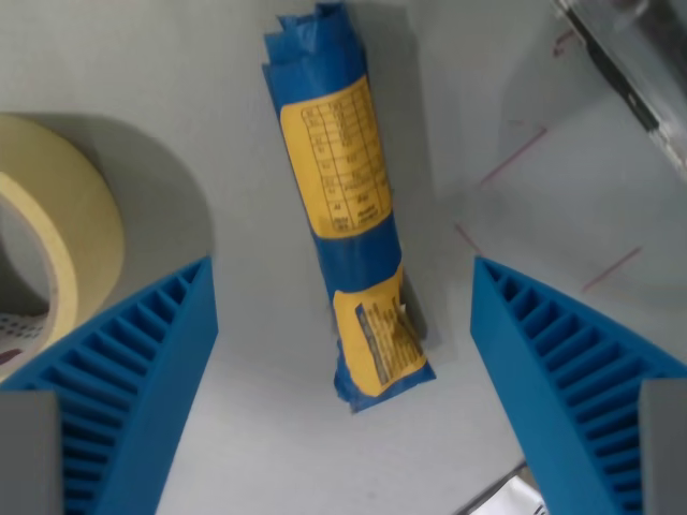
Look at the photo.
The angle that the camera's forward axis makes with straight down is 22 degrees.
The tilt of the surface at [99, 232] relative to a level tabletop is 90 degrees.
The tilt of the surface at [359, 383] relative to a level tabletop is 23 degrees.
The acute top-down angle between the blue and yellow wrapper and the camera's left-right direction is 76 degrees.
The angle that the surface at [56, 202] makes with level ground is 89 degrees.
